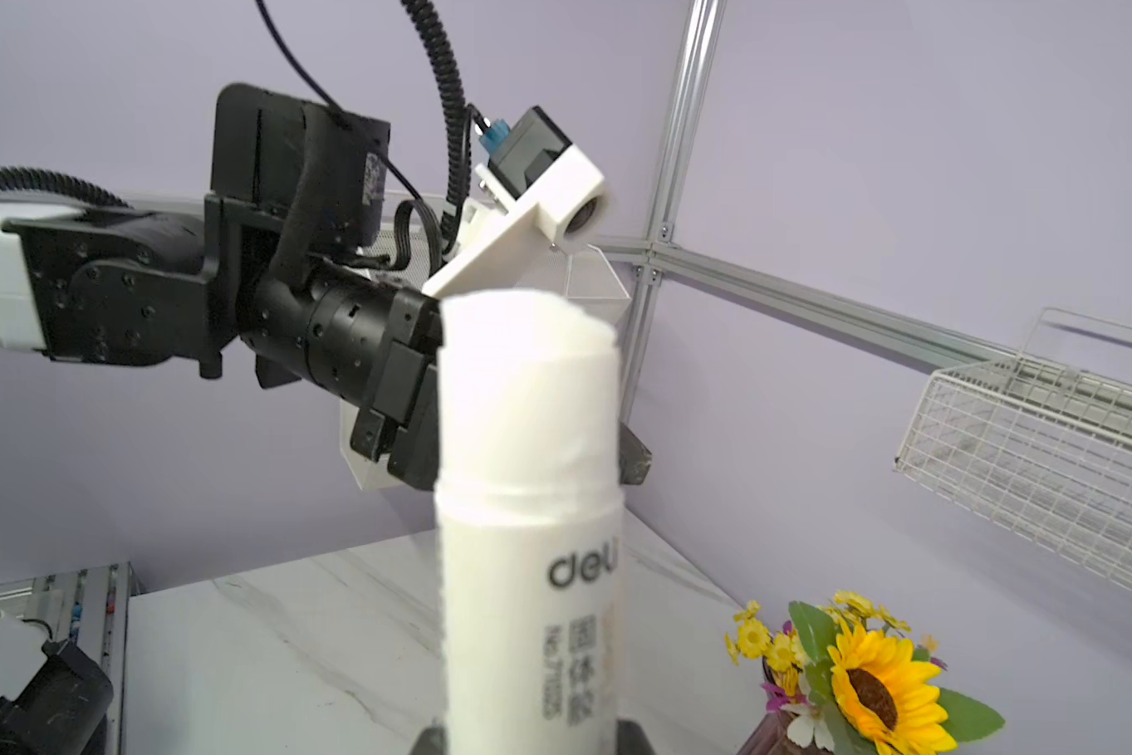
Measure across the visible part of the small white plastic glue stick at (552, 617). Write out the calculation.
Real span: about 2.1 cm
Edge pixels: (443, 617), (615, 617)
Apparent span = 615 - 443 = 172 px
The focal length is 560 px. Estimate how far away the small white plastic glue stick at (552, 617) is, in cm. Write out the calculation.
Depth = focal length * real span / apparent span = 560 * 2.1 / 172 = 6.8 cm
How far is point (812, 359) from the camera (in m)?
0.684
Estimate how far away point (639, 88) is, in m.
0.767
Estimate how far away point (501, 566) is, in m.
0.064
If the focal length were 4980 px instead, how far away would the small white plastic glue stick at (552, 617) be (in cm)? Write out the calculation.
Depth = focal length * real span / apparent span = 4980 * 2.1 / 172 = 60.8 cm
